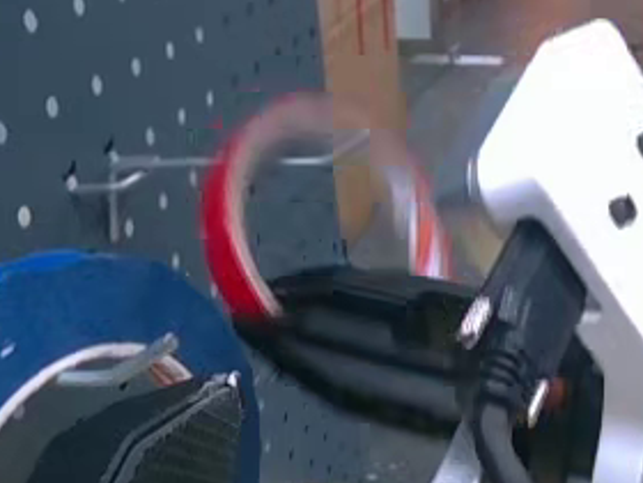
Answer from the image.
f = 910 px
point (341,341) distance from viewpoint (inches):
7.8
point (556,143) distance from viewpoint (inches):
5.9
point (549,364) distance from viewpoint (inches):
5.9
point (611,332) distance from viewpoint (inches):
6.2
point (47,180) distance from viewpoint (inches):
12.5
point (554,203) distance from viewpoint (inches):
5.7
